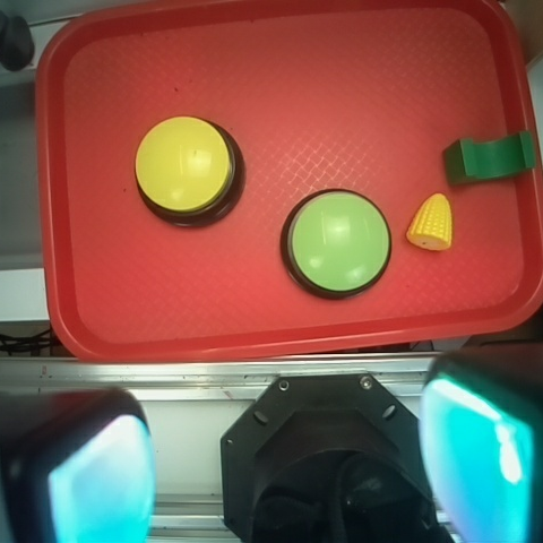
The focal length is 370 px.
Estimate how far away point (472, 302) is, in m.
0.307
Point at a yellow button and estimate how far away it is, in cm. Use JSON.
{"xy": [182, 166], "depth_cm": 26.9}
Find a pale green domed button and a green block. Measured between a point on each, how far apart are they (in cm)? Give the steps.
Pale green domed button: pixel (338, 240), depth ≈ 27.3 cm
Green block: pixel (490, 156), depth ≈ 29.6 cm
Difference in the image plane ≈ 14.6 cm
Depth difference = 29.6 - 27.3 = 2.3 cm
Straight-line distance = √(difference in the image plane² + depth difference²) = √(14.6² + 2.3²) = 14.8 cm
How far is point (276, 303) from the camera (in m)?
0.302
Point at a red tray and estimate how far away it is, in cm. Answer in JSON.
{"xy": [289, 46], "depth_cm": 31.0}
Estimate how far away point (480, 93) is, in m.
0.312
